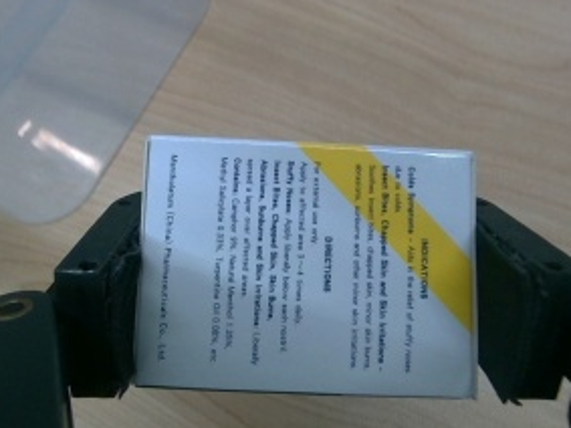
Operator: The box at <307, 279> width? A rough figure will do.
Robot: 6cm
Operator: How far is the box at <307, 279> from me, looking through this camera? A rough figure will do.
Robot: 8cm
